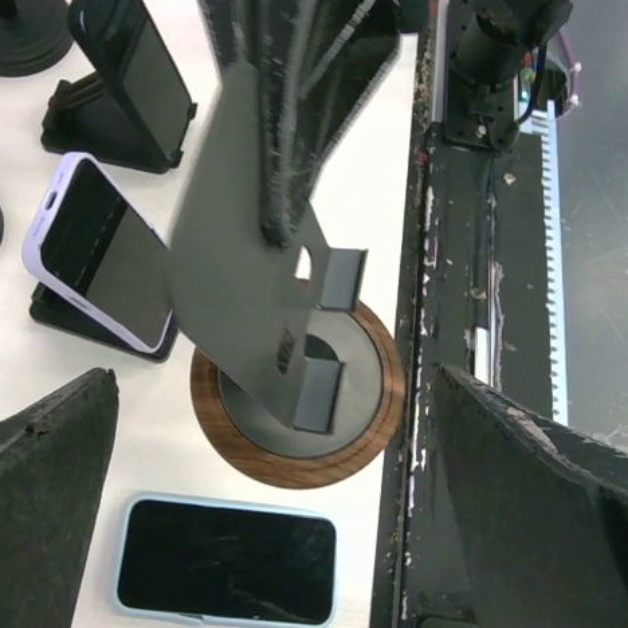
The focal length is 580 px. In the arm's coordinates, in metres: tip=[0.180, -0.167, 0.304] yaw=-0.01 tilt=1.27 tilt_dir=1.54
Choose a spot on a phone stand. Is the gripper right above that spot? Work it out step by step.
Phone stand: pixel (247, 293)
Spot straight below the gripper: (270, 393)
Gap right in the image ≈ -0.007 m
Gap up in the image ≈ 0.019 m
Image right, in the arm's axes = (cos(yaw), sin(yaw)) = (cos(-0.01), sin(-0.01)) = (1.000, -0.010)
Image up, in the arm's axes = (-sin(yaw), cos(yaw)) = (0.010, 1.000)
Move = gap right * image right + gap up * image up = -0.007 * (1.000, -0.010) + 0.019 * (0.010, 1.000) = (-0.007, 0.019) m
New position = tip + move = (0.180, -0.167) + (-0.007, 0.019) = (0.173, -0.148) m
Distance to move = sqrt((-0.007)^2 + 0.019^2) = 0.02025 m
Lined up (within 0.02 m)? 0.02025 >= 0.02, so no
